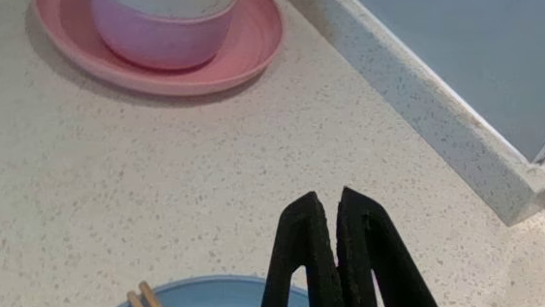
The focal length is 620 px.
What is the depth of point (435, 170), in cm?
49.0
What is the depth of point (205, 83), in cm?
46.1
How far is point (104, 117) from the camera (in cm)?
45.2
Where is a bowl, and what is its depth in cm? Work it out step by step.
Pixel: (168, 45)
Edges: (93, 19), (224, 38)
Apparent size = sqrt((224 - 93)**2 + (38 - 19)**2) = 132 px
Real size ~ 9.6 cm
Depth = focal length * real size / apparent size = 620 * 9.6 / 132 = 45.1 cm
